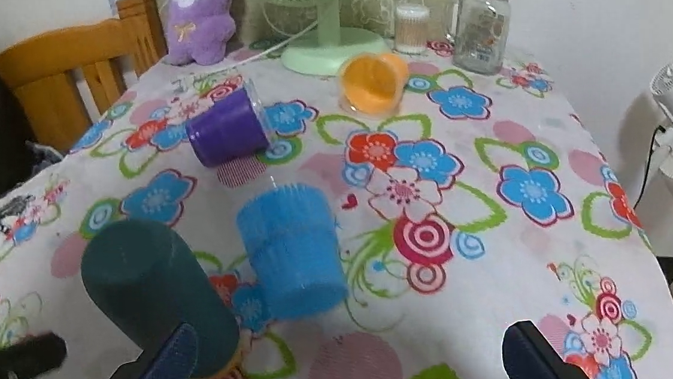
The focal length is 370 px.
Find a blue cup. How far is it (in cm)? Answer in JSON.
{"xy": [287, 228], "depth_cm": 22.7}
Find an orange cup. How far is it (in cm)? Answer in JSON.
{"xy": [370, 80], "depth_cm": 43.5}
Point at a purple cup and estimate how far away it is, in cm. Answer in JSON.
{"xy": [233, 128], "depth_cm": 33.3}
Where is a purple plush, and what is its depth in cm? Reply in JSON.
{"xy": [200, 28], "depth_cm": 52.0}
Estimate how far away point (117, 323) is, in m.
0.152
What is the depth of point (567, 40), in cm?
56.3
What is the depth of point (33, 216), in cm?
32.6
